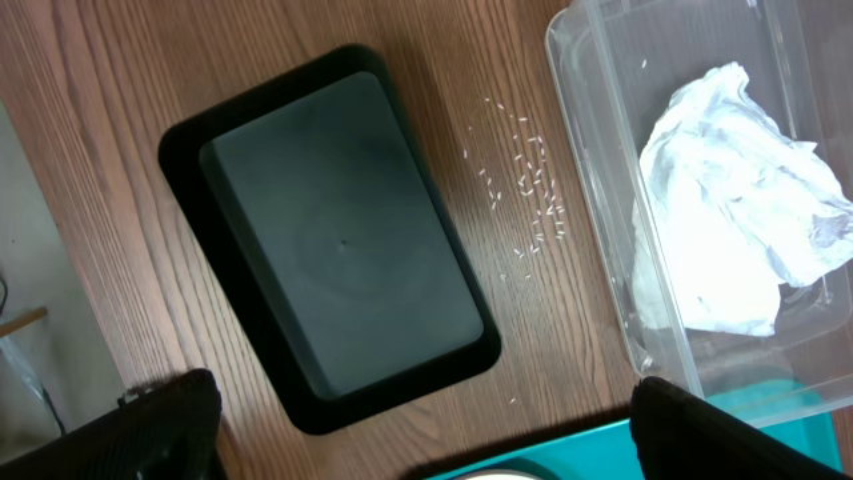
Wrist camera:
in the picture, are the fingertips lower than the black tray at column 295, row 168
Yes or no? yes
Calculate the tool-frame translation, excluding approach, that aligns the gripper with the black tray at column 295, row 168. left 11.2 cm, then down 3.3 cm
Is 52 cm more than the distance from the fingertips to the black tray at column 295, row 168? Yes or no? yes
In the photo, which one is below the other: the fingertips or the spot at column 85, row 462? the spot at column 85, row 462
